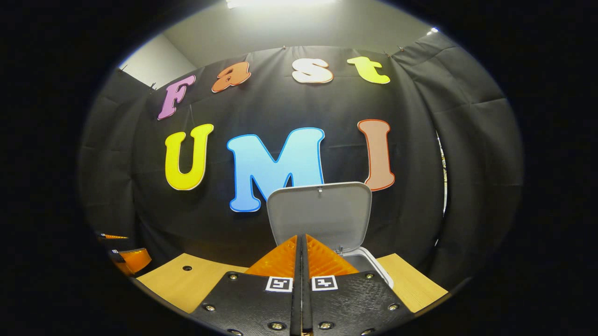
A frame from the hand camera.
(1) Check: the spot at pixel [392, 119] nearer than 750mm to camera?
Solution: Yes.
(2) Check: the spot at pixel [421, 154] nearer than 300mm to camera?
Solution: No.
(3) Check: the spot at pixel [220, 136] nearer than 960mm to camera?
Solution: Yes.
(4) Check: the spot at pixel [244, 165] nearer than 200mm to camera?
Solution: No.
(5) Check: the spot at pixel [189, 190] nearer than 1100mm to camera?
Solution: Yes.
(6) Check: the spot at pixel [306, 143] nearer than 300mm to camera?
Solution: No.
